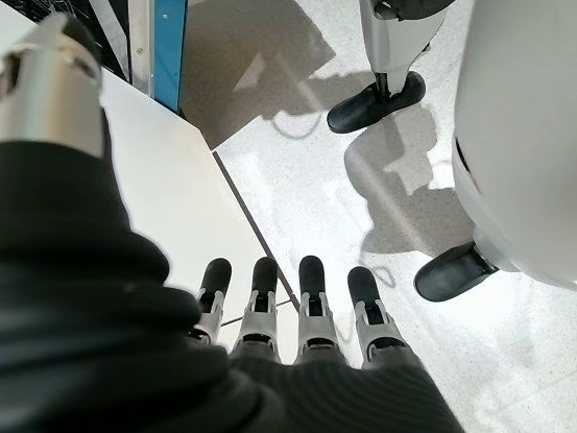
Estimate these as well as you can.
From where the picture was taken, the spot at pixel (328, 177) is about 61.7cm away.
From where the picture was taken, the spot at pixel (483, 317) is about 51.2cm away.
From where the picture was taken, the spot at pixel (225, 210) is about 51.5cm away.
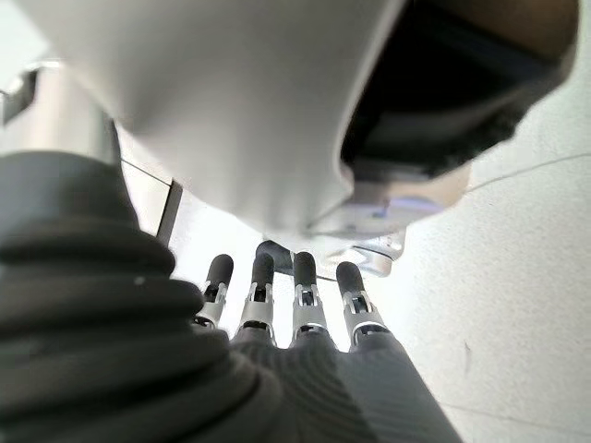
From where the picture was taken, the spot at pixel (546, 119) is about 61.1cm away.
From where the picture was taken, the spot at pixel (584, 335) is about 53.0cm away.
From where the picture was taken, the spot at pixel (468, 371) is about 52.0cm away.
